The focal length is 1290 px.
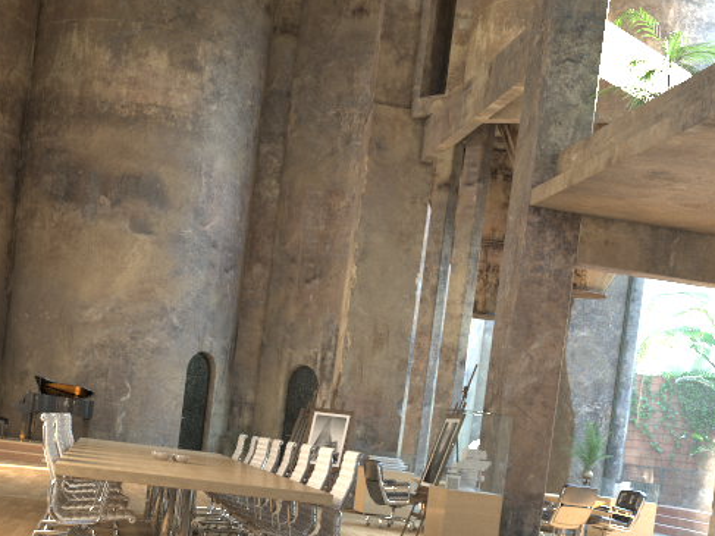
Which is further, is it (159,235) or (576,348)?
(159,235)

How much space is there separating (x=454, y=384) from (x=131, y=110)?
10.5m

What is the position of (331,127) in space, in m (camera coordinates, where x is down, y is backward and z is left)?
(-2.93, -28.59, 0.57)

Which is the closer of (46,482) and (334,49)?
(46,482)

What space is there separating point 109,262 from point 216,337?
2.81 metres

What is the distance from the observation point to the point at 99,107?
89.3 ft

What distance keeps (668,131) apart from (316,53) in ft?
62.0

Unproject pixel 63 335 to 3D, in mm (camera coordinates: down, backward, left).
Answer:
(1377, -26633, 6039)

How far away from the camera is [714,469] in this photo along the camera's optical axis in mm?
38379

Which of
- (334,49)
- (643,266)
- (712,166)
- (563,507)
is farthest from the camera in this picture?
(334,49)

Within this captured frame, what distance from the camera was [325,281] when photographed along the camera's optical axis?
2801 cm

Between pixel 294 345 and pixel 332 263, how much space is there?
6.36 feet

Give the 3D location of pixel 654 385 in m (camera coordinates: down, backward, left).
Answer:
(3.36, -37.27, -8.52)

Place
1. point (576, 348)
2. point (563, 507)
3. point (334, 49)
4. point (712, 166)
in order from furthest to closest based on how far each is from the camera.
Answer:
1. point (334, 49)
2. point (576, 348)
3. point (563, 507)
4. point (712, 166)

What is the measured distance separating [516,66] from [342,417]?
5.63 m

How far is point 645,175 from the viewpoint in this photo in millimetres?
12347

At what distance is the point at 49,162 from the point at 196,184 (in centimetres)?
307

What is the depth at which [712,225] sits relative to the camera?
46.7 feet

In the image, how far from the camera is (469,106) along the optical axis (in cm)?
1882

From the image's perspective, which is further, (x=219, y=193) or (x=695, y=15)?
(x=219, y=193)

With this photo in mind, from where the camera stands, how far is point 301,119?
95.8 feet

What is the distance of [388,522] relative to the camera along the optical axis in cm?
1724

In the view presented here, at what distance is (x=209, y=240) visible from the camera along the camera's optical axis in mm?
27678
